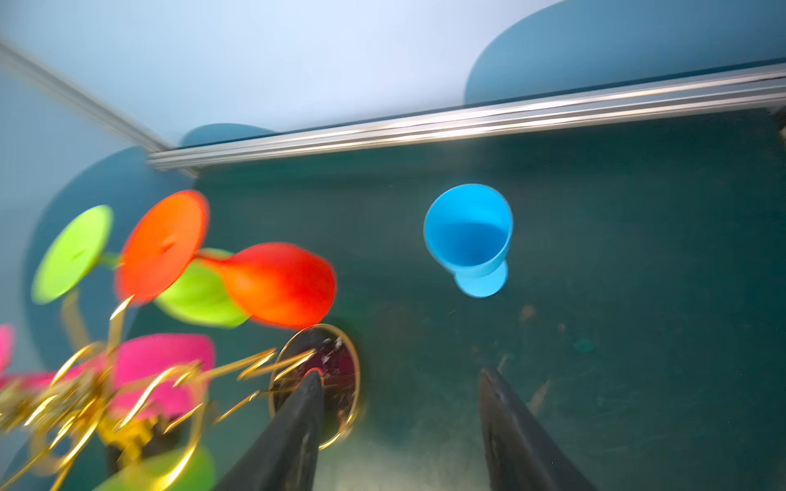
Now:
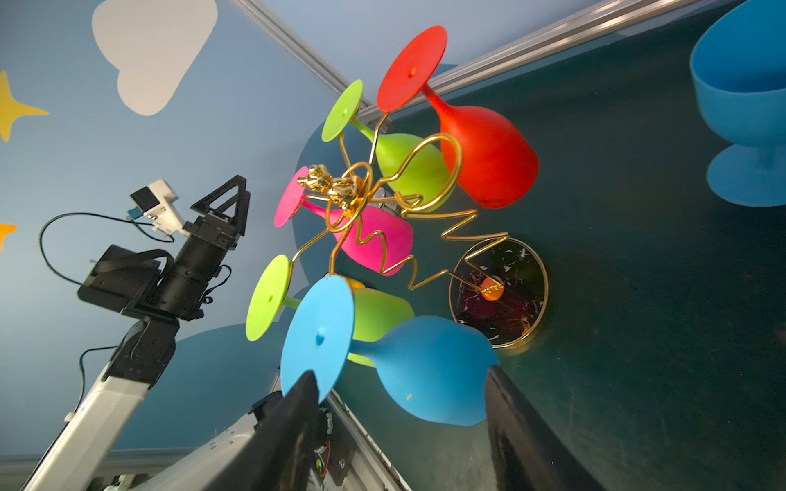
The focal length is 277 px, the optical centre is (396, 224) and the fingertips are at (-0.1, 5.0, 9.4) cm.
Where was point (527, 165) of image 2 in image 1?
[325, 286]
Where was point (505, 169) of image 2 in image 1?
[303, 304]
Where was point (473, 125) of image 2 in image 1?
[263, 269]
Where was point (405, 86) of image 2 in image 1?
[159, 264]
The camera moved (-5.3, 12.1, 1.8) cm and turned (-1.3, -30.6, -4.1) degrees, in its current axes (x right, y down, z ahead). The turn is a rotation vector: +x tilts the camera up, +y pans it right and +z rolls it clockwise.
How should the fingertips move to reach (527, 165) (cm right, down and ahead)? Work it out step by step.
In image 1: (325, 286)
Lens distortion: small
Without the rotation = (325, 286) rotated by (1.3, 30.6, 4.1) degrees = (472, 280)
Disparity in y = 280 − 165 = 115 px
Pixels from centre = 280 − 224 = 56 px
Depth = (focal length × move down − pixels from centre × move ahead) ÷ disparity = (277 × 12.1 − 56 × 1.8) ÷ 115 = (3351.7 − 100.8) ÷ 115 = 3250.9 ÷ 115 = 28.3 cm
Right of the camera ≈ 13.4 cm
Down from the camera ≈ -5.6 cm
Offset = (right, down, depth) − fingertips = (13.4, -5.6, 28.3) − (-0.1, 5.0, 9.4) = (13.5, -10.6, 18.9) cm
Would the fingertips close on that exact spot? no
